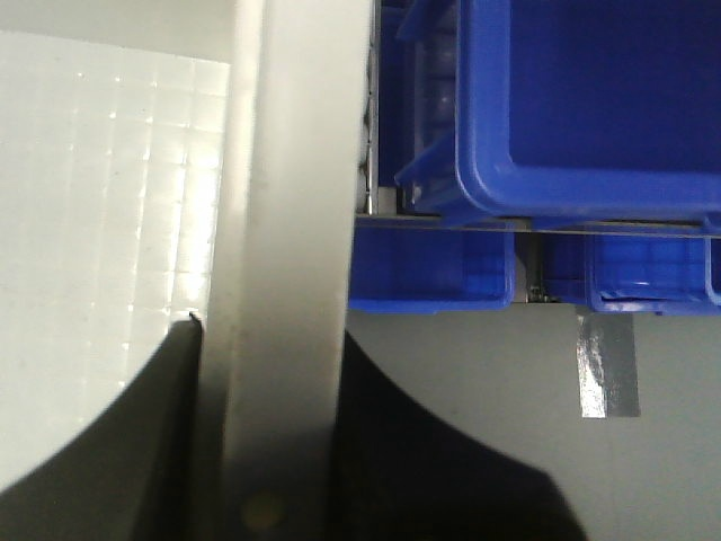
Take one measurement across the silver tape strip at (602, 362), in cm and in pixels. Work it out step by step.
Real span ~ 12.2 cm
Endpoints: (577, 365), (636, 360)
Apparent span = sqrt((636 - 577)**2 + (365 - 360)**2) = 59 px
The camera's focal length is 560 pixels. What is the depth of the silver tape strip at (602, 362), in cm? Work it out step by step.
Depth = focal length * real span / apparent span = 560 * 12.2 / 59 = 115.8 cm
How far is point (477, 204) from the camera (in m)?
0.250
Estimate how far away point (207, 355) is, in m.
0.094
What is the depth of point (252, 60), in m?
0.079
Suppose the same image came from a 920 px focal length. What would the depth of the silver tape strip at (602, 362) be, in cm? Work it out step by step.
Depth = focal length * real span / apparent span = 920 * 12.2 / 59 = 190.2 cm
